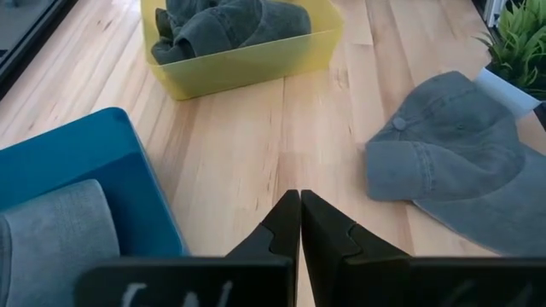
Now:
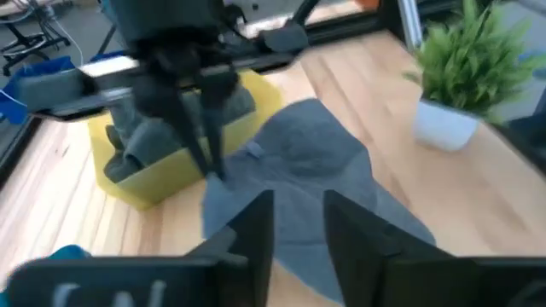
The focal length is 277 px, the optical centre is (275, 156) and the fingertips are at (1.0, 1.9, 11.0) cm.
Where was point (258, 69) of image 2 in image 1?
out of view
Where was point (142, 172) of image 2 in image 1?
[190, 61]
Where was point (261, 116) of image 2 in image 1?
[314, 39]
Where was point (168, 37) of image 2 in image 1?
out of view
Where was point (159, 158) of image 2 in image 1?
[210, 52]
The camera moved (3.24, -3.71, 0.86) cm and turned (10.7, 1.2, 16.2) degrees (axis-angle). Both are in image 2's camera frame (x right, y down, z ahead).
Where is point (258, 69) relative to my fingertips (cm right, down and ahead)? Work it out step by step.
Match in image 1: out of view, so can't triangulate
Depth by eye ≈ 23.1 cm
Right of the camera = (x - centre x) × depth / focal length = (258 - 275) × 23.1 / 277 = -1.4 cm
Down from the camera = (y - centre y) × depth / focal length = (69 - 156) × 23.1 / 277 = -7.3 cm
Offset = (right, down, depth) - fingertips = (-1.4, -7.3, 23.1) - (1.0, 1.9, 11.0) = (-2.4, -9.2, 12.1) cm
Between the fingers? no
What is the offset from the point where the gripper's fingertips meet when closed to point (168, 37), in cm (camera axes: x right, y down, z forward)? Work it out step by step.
Match in image 1: out of view, so can't triangulate
Depth by eye ≈ 16.6 cm
Right of the camera = (x - centre x) × depth / focal length = (168 - 275) × 16.6 / 277 = -6.4 cm
Down from the camera = (y - centre y) × depth / focal length = (37 - 156) × 16.6 / 277 = -7.1 cm
Offset = (right, down, depth) - fingertips = (-6.4, -7.1, 16.6) - (1.0, 1.9, 11.0) = (-7.4, -9.0, 5.6) cm
Between the fingers? no
